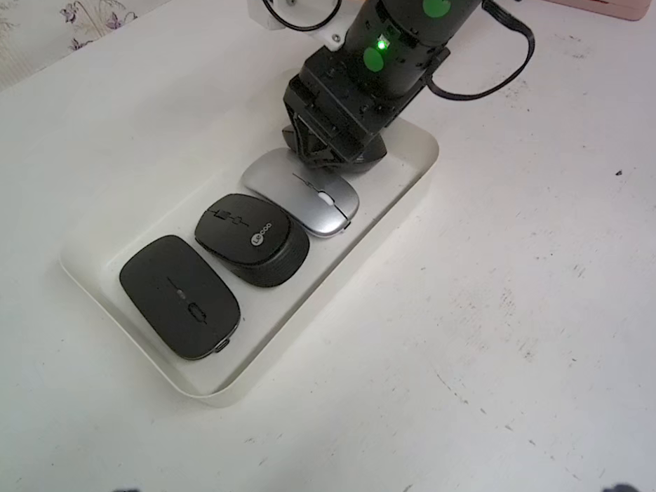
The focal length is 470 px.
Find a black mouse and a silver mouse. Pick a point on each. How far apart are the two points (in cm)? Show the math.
Black mouse: pixel (248, 231), depth ≈ 37.1 cm
Silver mouse: pixel (313, 193), depth ≈ 41.5 cm
Difference in the image plane ≈ 5.6 cm
Depth difference = 41.5 - 37.1 = 4.4 cm
Distance = √(difference in the image plane² + depth difference²) = √(5.6² + 4.4²) = 7.1 cm
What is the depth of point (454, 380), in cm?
32.9
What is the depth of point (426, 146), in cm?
42.6
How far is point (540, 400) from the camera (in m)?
0.32
